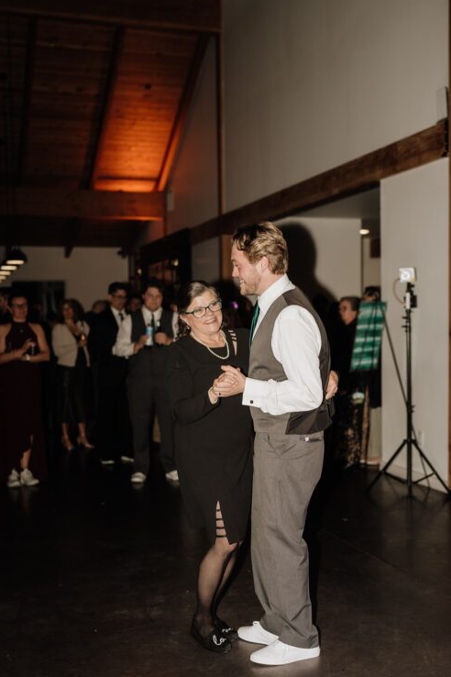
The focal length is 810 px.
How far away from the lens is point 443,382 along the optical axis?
18.8ft

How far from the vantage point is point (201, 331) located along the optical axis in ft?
10.1

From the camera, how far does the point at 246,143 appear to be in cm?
956

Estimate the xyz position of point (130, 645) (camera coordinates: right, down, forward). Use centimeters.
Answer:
(-38, 122, 318)

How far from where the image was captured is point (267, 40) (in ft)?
29.0

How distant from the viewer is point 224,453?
3001 mm

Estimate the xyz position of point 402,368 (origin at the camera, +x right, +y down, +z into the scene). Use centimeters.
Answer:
(139, 23, 630)

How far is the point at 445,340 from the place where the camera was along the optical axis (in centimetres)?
572

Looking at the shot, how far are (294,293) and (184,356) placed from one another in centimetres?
50

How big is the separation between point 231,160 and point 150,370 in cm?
434

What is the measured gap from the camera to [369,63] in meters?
6.63

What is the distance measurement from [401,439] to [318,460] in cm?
362

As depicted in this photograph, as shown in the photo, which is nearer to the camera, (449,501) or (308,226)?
(449,501)

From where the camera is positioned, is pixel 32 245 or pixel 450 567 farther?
pixel 32 245

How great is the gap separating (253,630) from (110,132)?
9830 millimetres

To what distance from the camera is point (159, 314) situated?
21.9 feet

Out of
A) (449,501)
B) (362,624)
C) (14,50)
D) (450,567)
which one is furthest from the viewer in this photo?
(14,50)

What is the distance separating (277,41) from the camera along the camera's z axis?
8.55m

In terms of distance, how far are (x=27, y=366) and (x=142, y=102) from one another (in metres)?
6.30

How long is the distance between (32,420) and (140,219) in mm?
7593

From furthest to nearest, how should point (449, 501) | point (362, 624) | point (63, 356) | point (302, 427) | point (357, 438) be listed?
point (63, 356) → point (357, 438) → point (449, 501) → point (362, 624) → point (302, 427)

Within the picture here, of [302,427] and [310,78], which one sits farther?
[310,78]

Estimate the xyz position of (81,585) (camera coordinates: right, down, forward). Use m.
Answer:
(-0.71, 1.22, 3.95)
